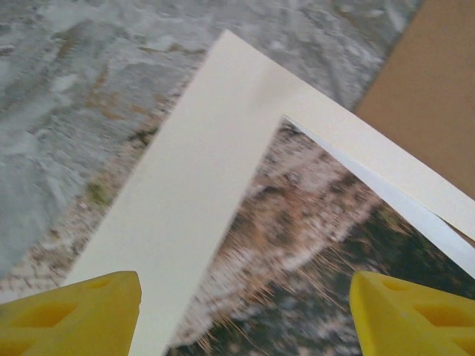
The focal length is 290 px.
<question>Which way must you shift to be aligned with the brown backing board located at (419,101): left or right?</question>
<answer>right</answer>
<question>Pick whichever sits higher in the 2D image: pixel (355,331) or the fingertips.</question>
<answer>the fingertips</answer>
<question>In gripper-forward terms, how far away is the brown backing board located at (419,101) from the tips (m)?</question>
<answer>0.126</answer>
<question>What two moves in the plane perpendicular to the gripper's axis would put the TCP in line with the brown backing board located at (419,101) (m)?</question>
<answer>right 0.115; up 0.035</answer>
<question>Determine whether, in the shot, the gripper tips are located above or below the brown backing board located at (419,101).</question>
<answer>below</answer>
